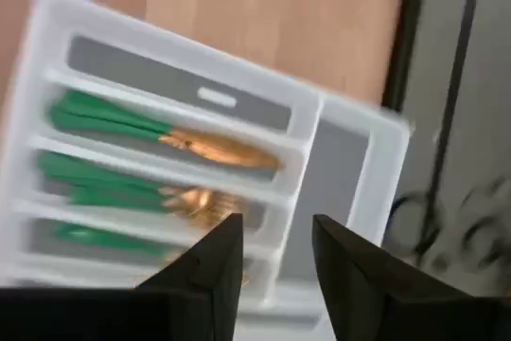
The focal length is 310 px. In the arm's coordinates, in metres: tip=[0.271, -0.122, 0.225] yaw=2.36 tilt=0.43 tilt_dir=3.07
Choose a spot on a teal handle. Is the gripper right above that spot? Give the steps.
Teal handle: pixel (71, 232)
Going straight down, the gripper lands at: (190, 174)
Error right in the image: about -0.113 m
Error up in the image: about -0.054 m
Image right, in the arm's axes = (cos(yaw), sin(yaw)) = (cos(2.36), sin(2.36)) = (-0.710, 0.704)
Image up, in the arm's axes = (-sin(yaw), cos(yaw)) = (-0.704, -0.710)
Move = error right * image right + error up * image up = -0.113 * (-0.710, 0.704) + (-0.054) * (-0.704, -0.710) = (0.118, -0.041) m
Target = tip + move = (0.271, -0.122) + (0.118, -0.041) = (0.389, -0.163) m
Distance to move = sqrt(0.118^2 + (-0.041)^2) = 0.125 m
Lined up (within 0.02 m)? 0.125 >= 0.02, so no
